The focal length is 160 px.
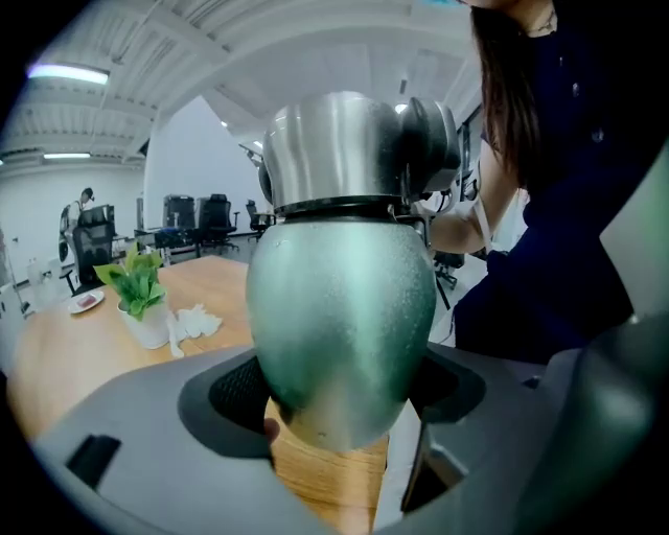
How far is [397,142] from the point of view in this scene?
0.151 feet

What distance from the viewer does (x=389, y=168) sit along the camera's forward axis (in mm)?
48
